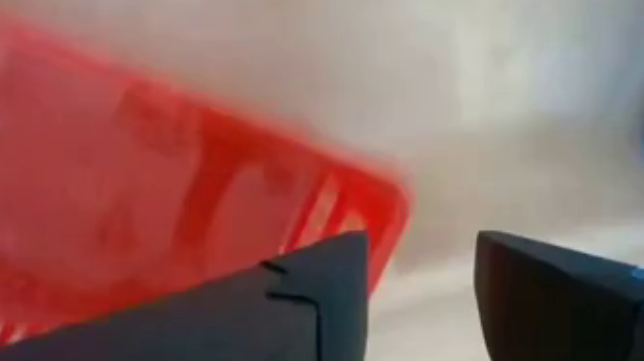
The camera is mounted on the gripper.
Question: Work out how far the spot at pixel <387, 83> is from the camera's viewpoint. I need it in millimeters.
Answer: 199mm

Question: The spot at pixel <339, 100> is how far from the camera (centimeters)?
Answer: 19.9cm

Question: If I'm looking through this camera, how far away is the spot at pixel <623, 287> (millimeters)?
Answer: 66mm

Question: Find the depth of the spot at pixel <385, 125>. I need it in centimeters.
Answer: 20.4cm

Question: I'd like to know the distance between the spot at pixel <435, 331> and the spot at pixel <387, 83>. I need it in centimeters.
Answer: 9.6cm

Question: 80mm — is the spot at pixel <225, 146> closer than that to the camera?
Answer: Nope

